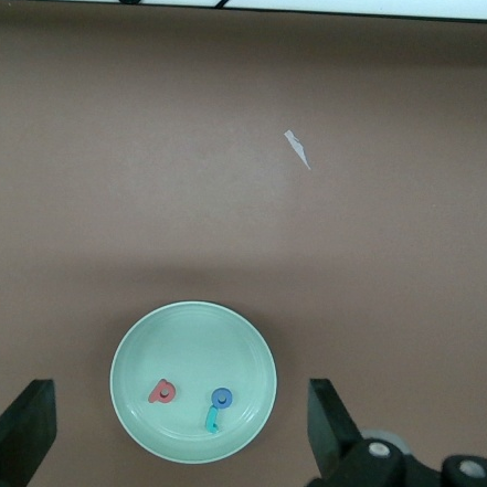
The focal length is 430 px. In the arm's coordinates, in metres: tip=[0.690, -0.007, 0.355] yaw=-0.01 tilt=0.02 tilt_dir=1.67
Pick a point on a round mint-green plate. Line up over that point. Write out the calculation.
Round mint-green plate: at (198, 346)
Spot straight below the gripper: (202, 258)
Gap right in the picture ≈ -0.008 m
Gap up in the picture ≈ -0.107 m
Picture right, in the arm's axes = (cos(yaw), sin(yaw)) = (cos(-0.01), sin(-0.01)) = (1.000, -0.010)
Picture up, in the arm's axes = (-sin(yaw), cos(yaw)) = (0.010, 1.000)
Move = gap right · picture right + gap up · picture up = -0.008 · (1.000, -0.010) + (-0.107) · (0.010, 1.000) = (-0.009, -0.107) m
Goal = tip + move = (0.690, -0.007) + (-0.009, -0.107) = (0.681, -0.114) m
Length of the move = √((-0.009)² + (-0.107)²) = 0.107 m
Lined up to begin with (within 0.02 m)? 0.107 ≥ 0.02, so no
